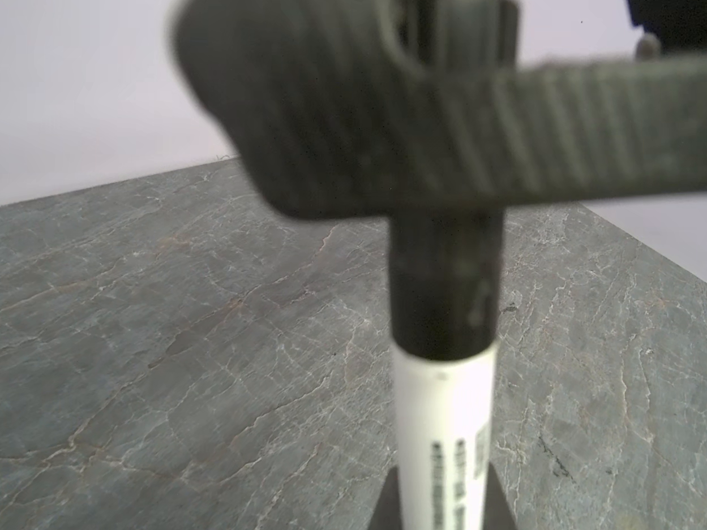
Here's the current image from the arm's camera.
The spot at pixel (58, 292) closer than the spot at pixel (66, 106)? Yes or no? yes
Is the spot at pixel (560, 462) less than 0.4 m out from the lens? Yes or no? yes
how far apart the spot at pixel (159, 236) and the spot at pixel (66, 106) 0.141 m
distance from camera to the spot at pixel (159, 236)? 0.389 m
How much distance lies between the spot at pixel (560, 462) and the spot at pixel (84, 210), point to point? 0.452 m
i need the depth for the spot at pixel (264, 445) 0.255 m
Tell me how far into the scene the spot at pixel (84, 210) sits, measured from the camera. 0.408 m
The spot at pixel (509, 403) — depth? 0.276 m
